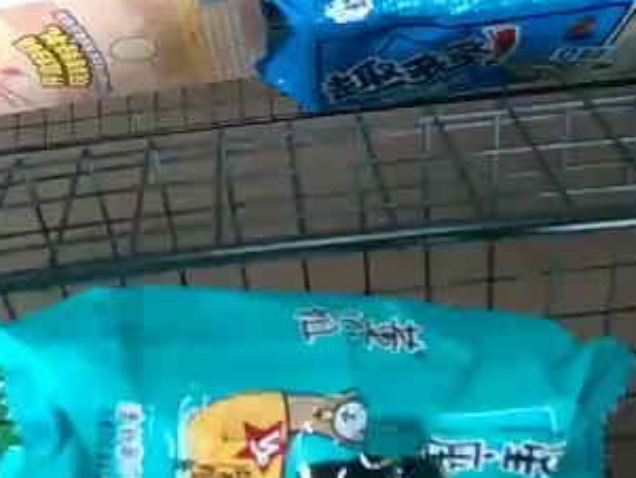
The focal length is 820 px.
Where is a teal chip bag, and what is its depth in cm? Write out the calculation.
Pixel: (195, 421)
Endpoints: (12, 412), (600, 449)
Apparent size = sqrt((600 - 12)^2 + (449 - 412)^2) = 589 px
Physical size ≈ 11.0 cm
Depth = focal length * physical size / apparent size = 820 * 11.0 / 589 = 15.3 cm
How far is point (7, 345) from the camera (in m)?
0.151
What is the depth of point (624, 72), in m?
0.324
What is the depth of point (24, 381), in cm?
15.2
